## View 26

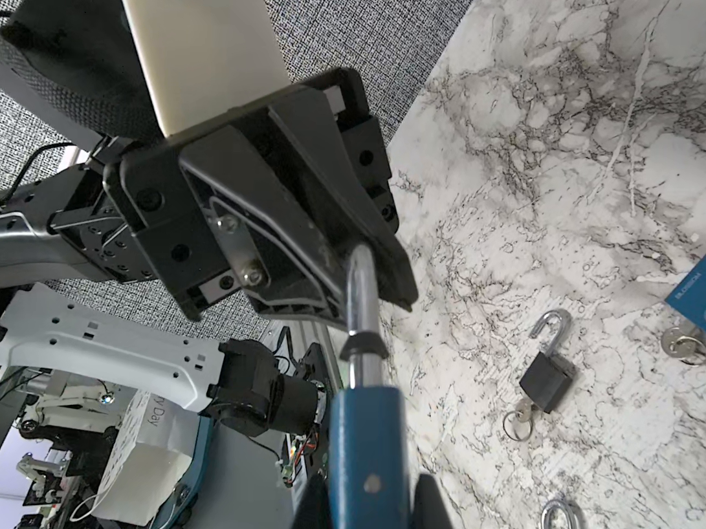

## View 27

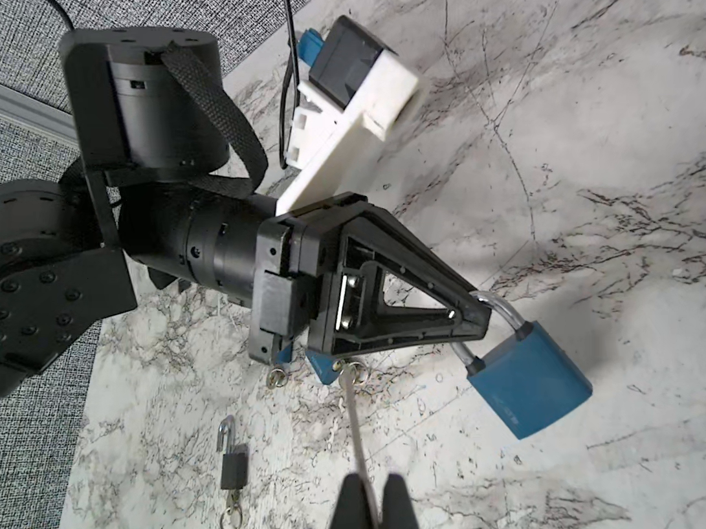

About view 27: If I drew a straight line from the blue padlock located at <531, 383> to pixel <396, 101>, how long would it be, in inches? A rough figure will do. ~5 in
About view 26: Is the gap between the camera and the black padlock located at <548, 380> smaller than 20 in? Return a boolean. true
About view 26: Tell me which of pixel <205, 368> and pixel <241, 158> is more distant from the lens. It would be pixel <205, 368>.
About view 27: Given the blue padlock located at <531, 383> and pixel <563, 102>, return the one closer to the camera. The blue padlock located at <531, 383> is closer.
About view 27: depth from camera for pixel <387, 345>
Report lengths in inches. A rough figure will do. Depth: 9 in.
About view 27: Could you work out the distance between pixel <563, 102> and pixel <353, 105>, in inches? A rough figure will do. Somewhere around 6 in.
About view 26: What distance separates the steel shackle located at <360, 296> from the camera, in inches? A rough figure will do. 4 in.
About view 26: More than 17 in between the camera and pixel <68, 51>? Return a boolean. false
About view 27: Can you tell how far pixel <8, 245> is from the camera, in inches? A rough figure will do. It's 8 in away.
